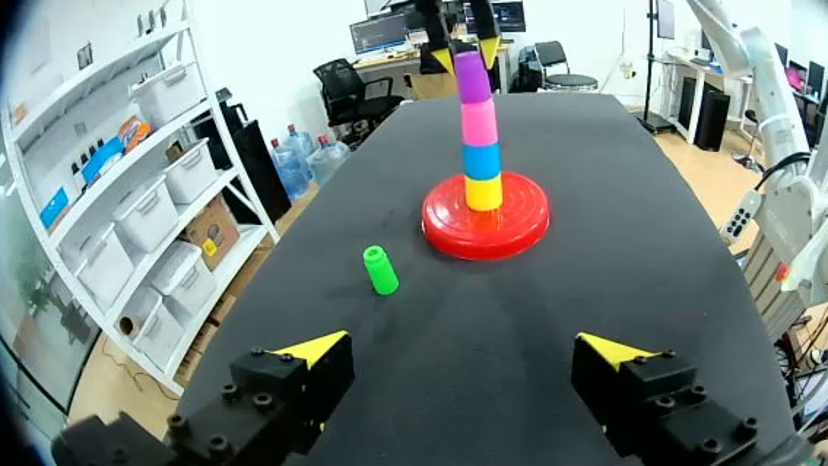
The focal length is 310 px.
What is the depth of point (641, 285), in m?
0.294
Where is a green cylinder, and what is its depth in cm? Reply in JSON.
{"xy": [377, 262], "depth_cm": 31.7}
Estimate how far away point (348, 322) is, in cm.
31.1
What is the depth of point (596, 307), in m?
0.286
